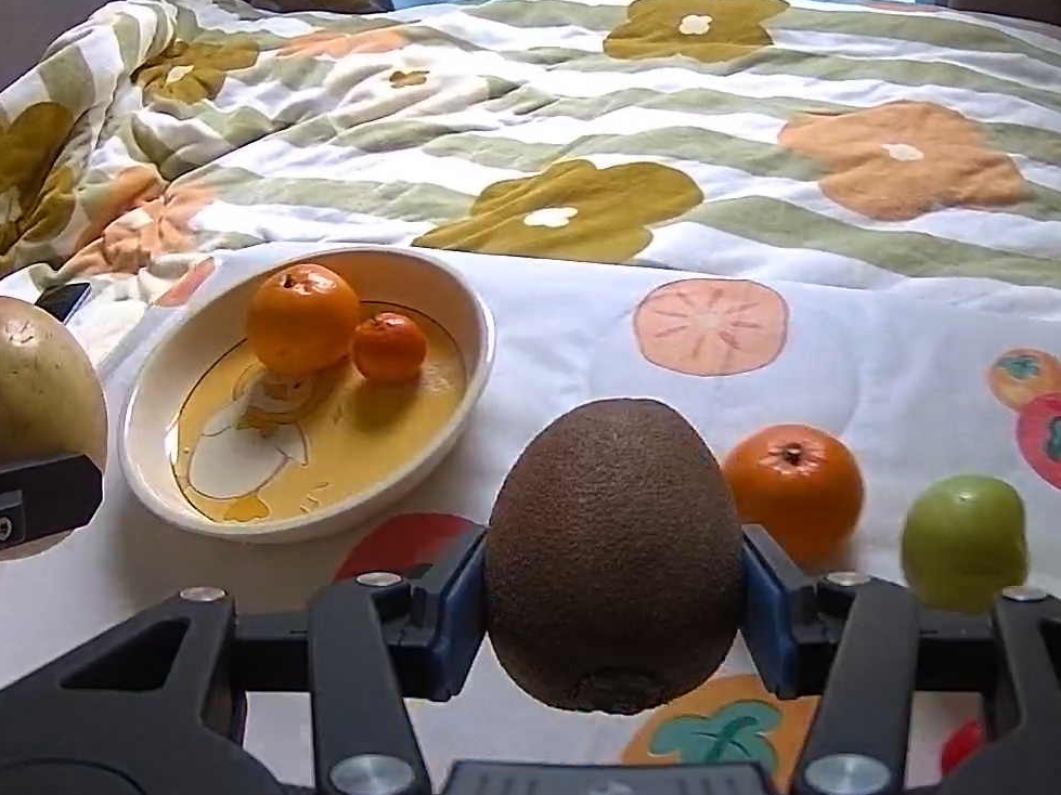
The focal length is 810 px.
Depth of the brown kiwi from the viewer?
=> 11.5 centimetres
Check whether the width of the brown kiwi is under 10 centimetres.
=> yes
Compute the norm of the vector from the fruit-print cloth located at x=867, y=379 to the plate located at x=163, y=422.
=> 35.9 centimetres
